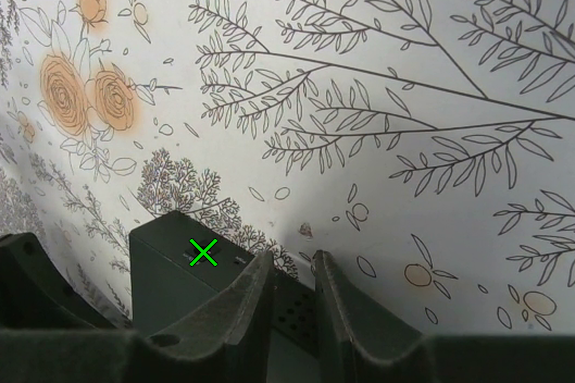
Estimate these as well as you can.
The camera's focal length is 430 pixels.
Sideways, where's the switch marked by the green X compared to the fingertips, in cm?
Left by 3.5 cm.

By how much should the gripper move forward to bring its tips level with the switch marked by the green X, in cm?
1.2 cm.

